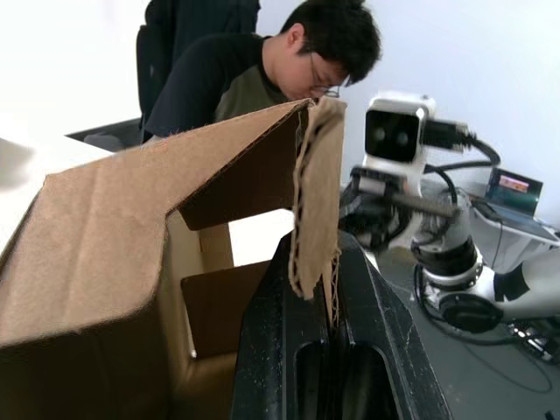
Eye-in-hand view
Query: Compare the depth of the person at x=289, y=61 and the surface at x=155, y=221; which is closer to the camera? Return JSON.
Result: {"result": "surface at x=155, y=221"}
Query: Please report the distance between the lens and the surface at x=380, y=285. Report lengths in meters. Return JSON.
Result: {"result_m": 0.069}
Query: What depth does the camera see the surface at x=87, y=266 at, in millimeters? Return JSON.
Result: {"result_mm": 63}
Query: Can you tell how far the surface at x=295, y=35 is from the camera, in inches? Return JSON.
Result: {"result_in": 32.8}
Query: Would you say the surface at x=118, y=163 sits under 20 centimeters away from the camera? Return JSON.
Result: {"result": true}
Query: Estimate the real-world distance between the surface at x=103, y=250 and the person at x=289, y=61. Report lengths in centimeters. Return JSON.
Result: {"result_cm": 86.1}
